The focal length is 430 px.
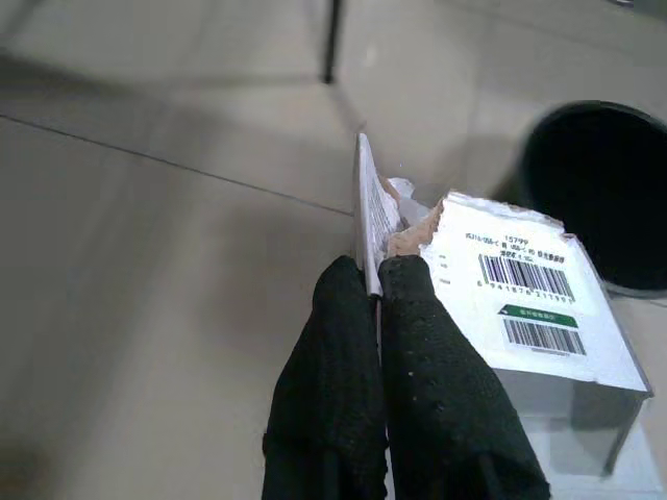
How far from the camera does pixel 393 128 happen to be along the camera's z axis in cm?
74.0

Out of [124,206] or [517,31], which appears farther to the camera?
[517,31]

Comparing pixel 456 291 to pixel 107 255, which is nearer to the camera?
pixel 456 291

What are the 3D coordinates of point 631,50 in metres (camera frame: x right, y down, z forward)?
(0.621, -0.416, 0.874)

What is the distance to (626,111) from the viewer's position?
470 millimetres

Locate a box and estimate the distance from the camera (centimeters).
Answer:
(521,302), 13.2 centimeters

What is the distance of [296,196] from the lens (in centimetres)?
67.4

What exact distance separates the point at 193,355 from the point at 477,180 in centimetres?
54.4

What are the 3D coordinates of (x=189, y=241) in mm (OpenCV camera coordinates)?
(-219, -11, 627)

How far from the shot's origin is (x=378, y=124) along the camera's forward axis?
0.737 meters

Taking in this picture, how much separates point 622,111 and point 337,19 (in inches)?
15.73

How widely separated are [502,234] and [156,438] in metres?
0.547

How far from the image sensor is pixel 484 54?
2.705ft

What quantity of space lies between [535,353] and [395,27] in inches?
32.78

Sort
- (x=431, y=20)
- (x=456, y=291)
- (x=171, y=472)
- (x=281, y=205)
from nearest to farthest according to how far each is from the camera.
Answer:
(x=456, y=291) < (x=171, y=472) < (x=281, y=205) < (x=431, y=20)

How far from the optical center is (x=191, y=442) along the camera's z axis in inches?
21.44

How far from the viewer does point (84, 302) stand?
57.9 cm

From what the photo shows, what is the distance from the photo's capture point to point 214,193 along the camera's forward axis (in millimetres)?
658
